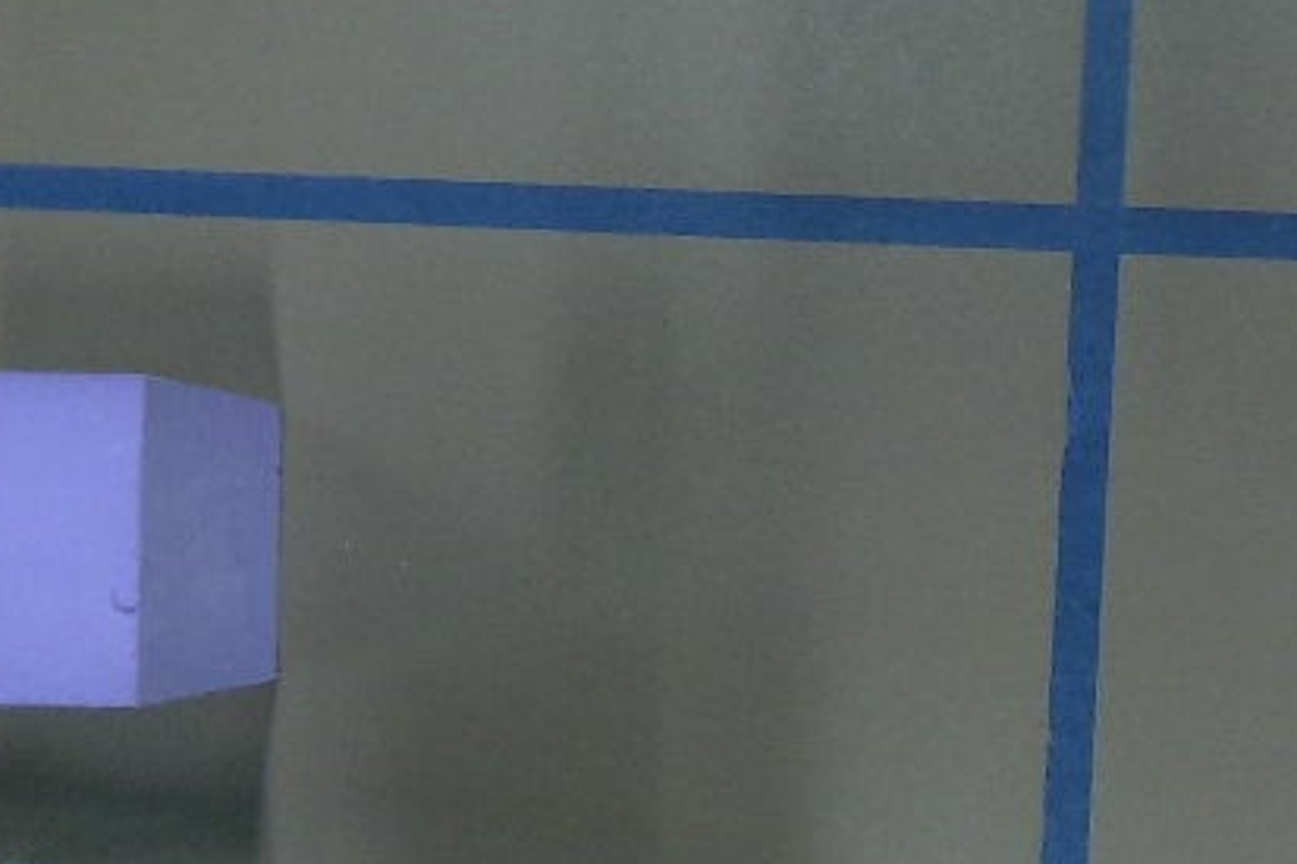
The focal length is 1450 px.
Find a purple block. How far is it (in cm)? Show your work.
Location: (42, 538)
Edge pixels: (44, 702), (52, 375)
Span in pixels = sqrt((52 - 44)**2 + (702 - 375)**2) = 327 px
Physical span ~ 5.9 cm
Depth = focal length * physical span / span in pixels = 1450 * 5.9 / 327 = 26.2 cm
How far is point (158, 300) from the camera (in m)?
0.323
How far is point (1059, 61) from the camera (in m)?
0.312
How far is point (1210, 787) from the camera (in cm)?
30.8
